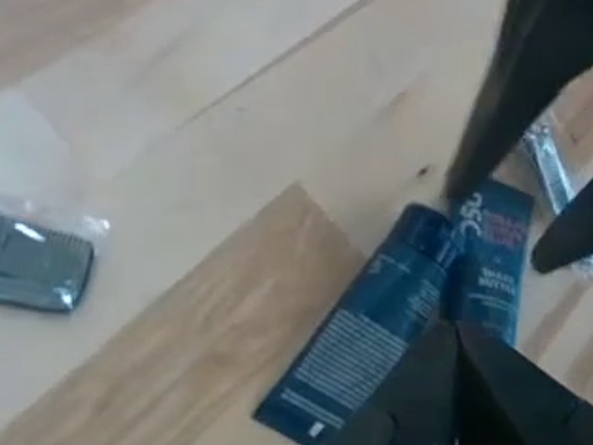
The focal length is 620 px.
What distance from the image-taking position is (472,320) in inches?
9.38

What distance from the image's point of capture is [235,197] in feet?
0.80

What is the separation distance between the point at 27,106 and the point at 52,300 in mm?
68

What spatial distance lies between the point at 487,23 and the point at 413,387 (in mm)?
268

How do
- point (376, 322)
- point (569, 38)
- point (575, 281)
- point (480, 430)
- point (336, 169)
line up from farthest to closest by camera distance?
point (575, 281), point (336, 169), point (376, 322), point (569, 38), point (480, 430)

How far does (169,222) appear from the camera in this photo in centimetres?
23.6

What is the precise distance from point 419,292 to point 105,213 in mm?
117

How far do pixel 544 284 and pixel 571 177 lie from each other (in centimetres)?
6.0

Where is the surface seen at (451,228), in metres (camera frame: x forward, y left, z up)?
(0.239, -0.062, -0.002)

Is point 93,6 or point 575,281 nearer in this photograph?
point 93,6

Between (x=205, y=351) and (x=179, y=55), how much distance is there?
114mm

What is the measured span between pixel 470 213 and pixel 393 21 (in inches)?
3.80

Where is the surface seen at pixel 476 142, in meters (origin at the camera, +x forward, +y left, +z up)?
(0.165, -0.050, 0.022)

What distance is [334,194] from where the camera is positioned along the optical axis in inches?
10.11

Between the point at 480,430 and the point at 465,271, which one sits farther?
the point at 465,271

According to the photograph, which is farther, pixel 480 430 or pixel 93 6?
pixel 93 6

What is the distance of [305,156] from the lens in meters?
0.26

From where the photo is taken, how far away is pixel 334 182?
0.26m

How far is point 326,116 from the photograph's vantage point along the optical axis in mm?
264

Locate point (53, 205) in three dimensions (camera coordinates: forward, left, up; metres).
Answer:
(0.227, 0.081, 0.006)

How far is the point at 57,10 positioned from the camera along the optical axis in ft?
0.79

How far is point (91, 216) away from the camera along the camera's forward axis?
22.9 cm

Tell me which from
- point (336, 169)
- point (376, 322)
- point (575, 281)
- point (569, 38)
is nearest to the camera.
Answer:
point (569, 38)
